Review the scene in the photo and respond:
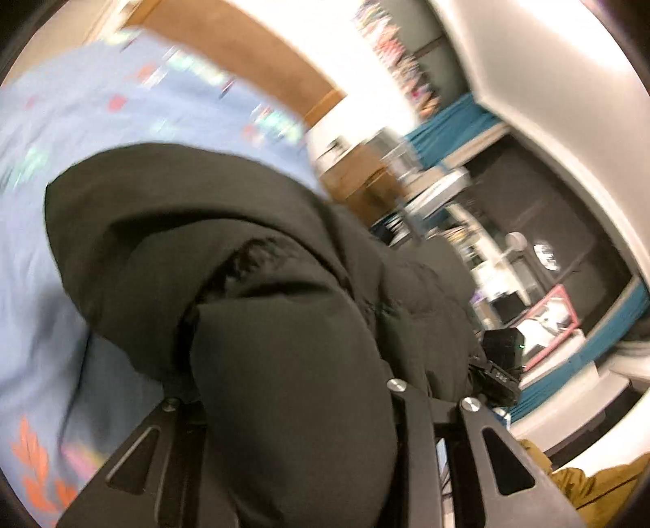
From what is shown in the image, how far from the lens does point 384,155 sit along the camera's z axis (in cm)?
175.9

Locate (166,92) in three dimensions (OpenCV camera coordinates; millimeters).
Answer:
(-504, -592, 532)

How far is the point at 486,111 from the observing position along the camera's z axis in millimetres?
1736

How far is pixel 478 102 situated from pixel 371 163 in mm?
1491

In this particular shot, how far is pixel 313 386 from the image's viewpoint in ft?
0.208

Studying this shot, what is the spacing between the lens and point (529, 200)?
1.676 meters

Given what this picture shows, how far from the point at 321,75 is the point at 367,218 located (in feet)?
3.999

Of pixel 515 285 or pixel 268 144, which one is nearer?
pixel 268 144

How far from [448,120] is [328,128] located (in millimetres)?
1177

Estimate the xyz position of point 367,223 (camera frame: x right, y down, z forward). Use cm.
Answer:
(39.9, -43.9, 211.8)

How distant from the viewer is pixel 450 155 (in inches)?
77.11

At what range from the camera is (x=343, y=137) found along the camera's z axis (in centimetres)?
178.7

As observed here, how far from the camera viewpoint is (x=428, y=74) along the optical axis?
144.9cm

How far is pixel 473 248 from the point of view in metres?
1.834

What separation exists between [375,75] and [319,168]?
886 millimetres

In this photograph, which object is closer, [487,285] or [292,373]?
[292,373]

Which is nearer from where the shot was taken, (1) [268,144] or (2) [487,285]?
(1) [268,144]

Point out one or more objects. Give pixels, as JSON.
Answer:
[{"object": "mustard-yellow sleeve", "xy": [601, 487]}, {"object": "pale-blue patterned bedspread", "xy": [60, 122]}, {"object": "dark puffer jacket", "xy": [227, 252]}]
